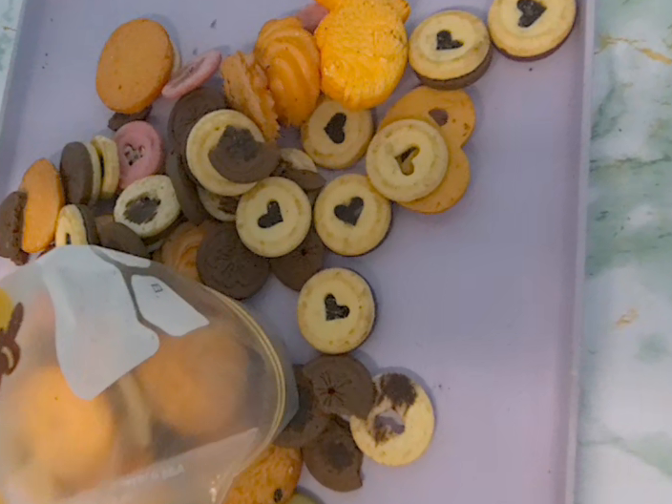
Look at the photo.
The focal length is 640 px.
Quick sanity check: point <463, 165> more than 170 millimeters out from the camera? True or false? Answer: true
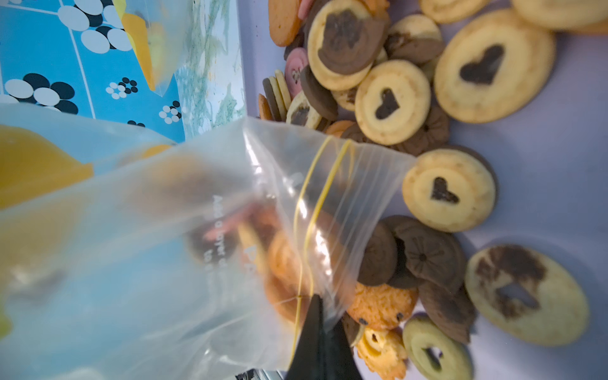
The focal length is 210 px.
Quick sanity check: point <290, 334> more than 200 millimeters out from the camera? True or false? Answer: false
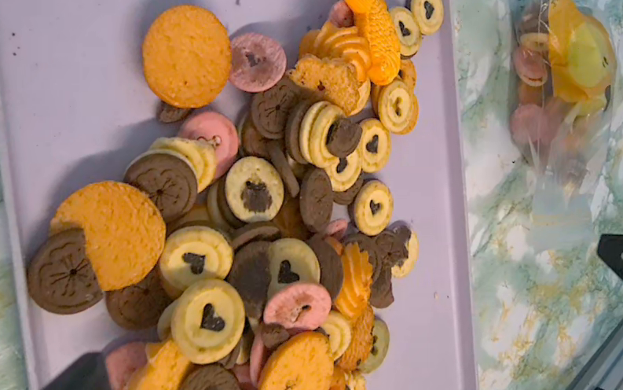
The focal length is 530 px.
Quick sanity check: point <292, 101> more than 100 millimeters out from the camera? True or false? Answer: true
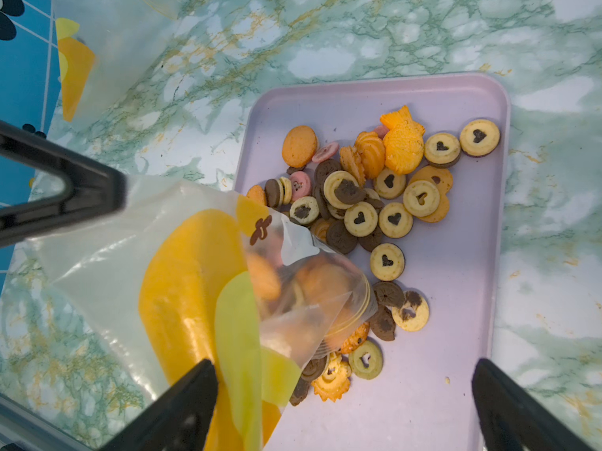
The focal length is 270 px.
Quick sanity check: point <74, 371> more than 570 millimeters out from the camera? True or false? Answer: false
